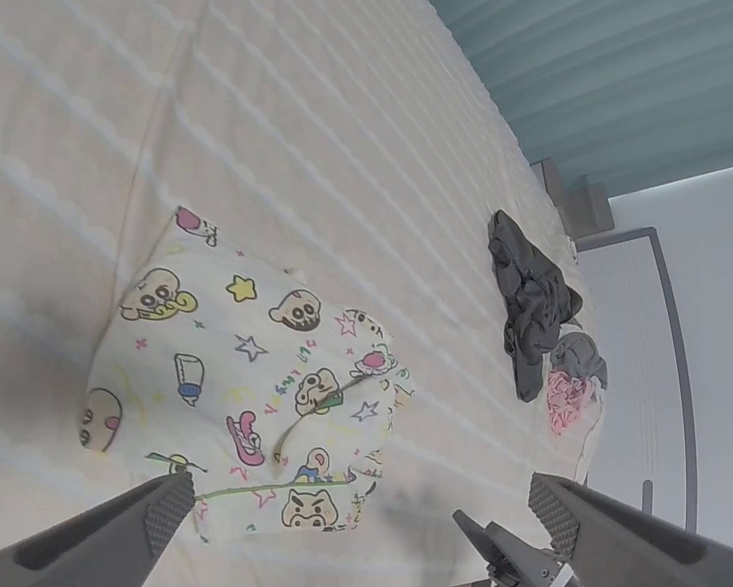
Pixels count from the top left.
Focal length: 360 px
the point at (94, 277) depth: 21.9 cm
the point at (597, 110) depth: 139.8 cm
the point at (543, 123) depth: 155.5 cm
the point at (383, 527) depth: 38.2 cm
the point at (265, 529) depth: 26.6 cm
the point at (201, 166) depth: 30.4 cm
